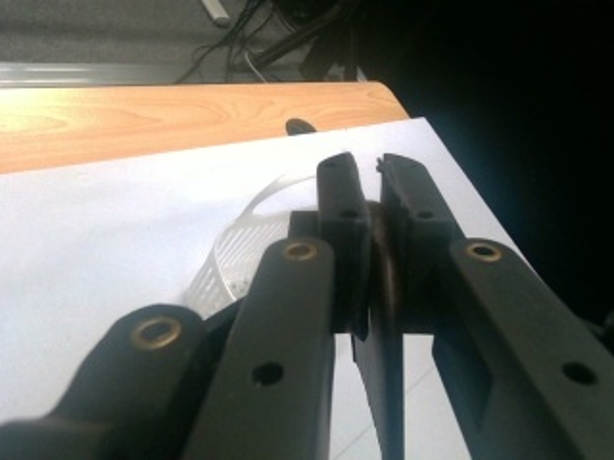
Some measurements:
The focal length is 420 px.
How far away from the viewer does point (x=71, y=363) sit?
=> Around 274 mm.
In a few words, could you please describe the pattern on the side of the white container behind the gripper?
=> Narrow slits or ribs
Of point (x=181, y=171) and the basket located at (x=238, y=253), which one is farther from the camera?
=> Point (x=181, y=171).
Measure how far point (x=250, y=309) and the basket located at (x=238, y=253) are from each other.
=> Around 270 mm.
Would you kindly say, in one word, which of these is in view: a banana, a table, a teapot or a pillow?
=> Table
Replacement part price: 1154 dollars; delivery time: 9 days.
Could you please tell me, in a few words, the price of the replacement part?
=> 1154 dollars
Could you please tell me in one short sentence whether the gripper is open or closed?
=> The gripper is nearly closed, with its fingers around a dark, thin object.
